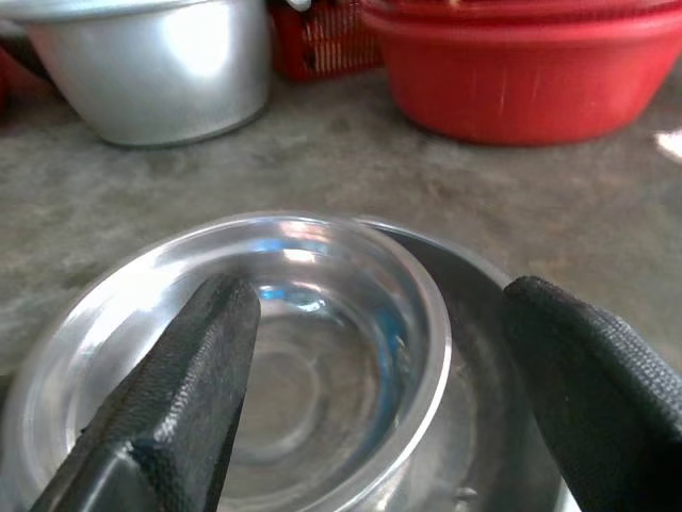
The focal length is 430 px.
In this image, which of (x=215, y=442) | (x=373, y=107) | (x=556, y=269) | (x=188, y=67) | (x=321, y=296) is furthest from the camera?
(x=373, y=107)

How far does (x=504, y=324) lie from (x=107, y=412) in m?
0.080

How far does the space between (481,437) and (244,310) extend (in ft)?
0.305

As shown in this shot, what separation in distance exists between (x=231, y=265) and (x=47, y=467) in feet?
0.307

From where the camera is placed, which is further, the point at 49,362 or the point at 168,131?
the point at 168,131

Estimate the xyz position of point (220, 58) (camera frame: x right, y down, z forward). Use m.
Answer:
(-0.101, -0.160, 0.356)

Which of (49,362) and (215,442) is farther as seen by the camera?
(49,362)

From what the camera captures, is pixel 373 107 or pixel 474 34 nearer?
pixel 474 34

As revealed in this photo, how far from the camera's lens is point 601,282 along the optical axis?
21.7 cm

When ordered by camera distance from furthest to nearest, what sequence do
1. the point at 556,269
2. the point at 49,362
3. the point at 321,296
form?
the point at 556,269 > the point at 321,296 > the point at 49,362

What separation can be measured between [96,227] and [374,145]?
217 mm

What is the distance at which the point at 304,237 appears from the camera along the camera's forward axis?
0.624 feet

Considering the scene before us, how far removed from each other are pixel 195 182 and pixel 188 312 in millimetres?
276

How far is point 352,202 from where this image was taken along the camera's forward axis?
29.1 cm

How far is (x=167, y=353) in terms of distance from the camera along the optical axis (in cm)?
6.7

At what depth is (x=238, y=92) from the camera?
38.7 cm

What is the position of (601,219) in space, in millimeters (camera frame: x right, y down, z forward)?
(154, -19, 257)

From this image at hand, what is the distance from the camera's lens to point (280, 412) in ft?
0.554

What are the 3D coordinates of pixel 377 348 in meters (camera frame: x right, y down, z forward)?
(0.014, 0.039, 0.177)

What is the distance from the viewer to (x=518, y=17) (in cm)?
25.1

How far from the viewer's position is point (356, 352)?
179 millimetres

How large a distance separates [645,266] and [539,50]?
0.139 metres

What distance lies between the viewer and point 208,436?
0.219 feet
